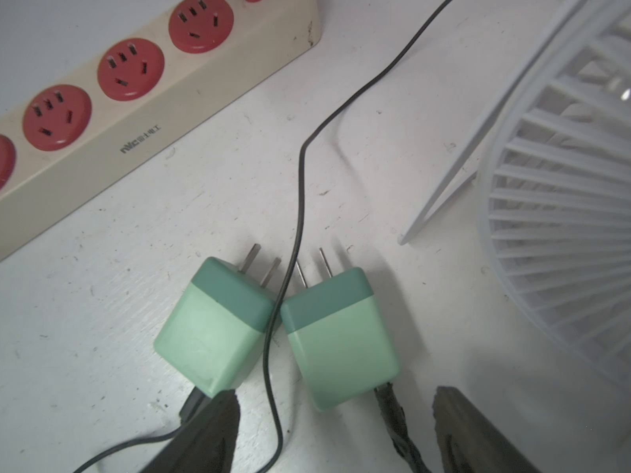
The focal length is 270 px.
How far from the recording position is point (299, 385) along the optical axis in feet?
0.419

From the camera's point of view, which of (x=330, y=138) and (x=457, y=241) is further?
(x=330, y=138)

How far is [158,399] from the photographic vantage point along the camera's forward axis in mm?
132

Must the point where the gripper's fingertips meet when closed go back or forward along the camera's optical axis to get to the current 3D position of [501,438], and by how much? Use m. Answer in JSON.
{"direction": "back", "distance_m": 0.030}

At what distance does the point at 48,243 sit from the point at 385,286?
0.197m

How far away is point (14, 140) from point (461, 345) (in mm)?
251

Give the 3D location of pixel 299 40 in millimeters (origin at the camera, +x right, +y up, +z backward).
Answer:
(-10, 114, -170)

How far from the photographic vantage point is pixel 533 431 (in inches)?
4.53

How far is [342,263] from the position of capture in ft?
0.463

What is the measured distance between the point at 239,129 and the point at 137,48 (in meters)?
0.064

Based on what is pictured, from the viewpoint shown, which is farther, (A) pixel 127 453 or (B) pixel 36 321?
(B) pixel 36 321

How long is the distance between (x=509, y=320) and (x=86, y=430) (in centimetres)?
21.8

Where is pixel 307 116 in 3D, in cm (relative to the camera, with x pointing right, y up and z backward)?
(-0.4, 6.9, -16.6)

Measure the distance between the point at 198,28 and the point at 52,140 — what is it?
0.313 ft

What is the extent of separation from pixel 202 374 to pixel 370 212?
4.31 inches

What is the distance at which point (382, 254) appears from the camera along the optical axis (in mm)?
141

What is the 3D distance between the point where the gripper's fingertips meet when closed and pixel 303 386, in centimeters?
3.8

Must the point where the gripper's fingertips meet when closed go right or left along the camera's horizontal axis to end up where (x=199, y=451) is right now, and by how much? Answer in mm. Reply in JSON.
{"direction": "left", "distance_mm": 37}

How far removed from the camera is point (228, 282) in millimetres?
118

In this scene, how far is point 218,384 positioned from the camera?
4.24 inches

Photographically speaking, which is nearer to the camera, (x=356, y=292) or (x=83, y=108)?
(x=356, y=292)

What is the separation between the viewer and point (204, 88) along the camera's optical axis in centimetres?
15.7

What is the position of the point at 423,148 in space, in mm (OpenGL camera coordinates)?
(63, 47, -154)

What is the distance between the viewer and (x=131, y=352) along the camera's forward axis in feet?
0.456

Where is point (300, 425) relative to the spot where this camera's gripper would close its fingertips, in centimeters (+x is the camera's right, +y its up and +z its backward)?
(-0.9, -3.1, -3.0)
